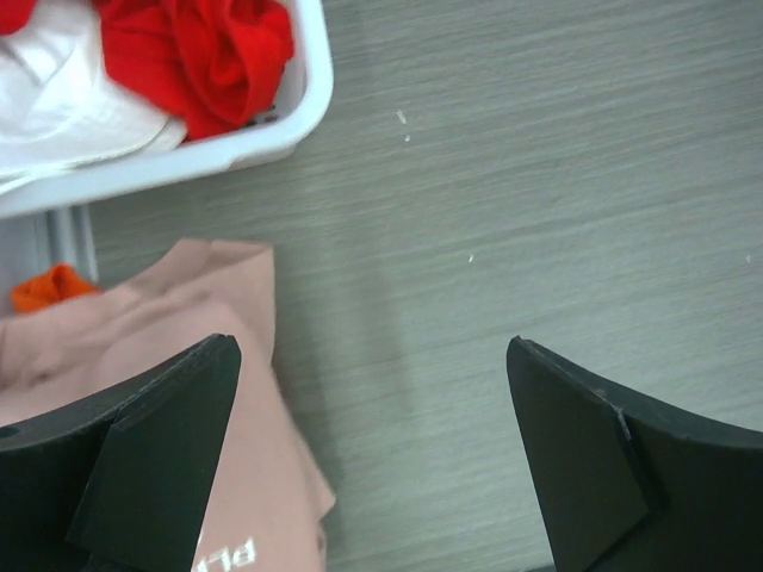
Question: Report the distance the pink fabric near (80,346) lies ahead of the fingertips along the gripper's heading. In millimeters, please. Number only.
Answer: 69

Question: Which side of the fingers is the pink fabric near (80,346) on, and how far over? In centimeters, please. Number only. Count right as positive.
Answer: -17.5

